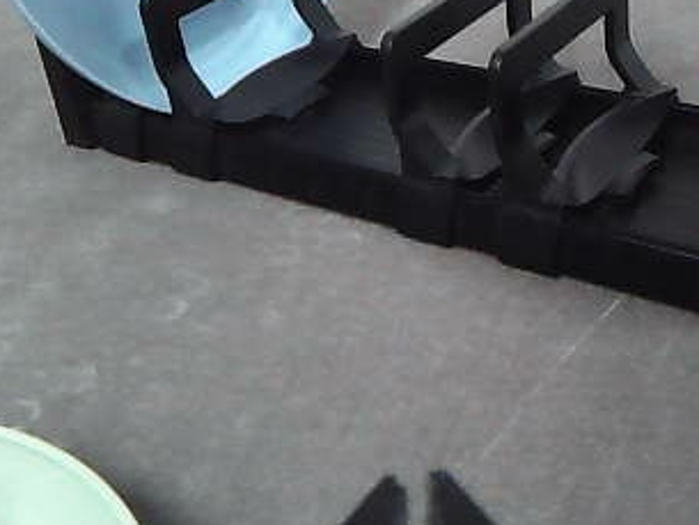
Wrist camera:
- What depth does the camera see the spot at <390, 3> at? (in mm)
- It's roughly 614 millimetres from the lens.
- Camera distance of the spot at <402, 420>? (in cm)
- Depth: 31.1 centimetres.
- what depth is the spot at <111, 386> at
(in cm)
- 34.1 centimetres or so.
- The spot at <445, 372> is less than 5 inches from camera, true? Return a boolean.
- false
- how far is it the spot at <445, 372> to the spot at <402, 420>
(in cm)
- It comes to 2.5 centimetres.
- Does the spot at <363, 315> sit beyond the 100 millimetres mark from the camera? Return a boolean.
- true
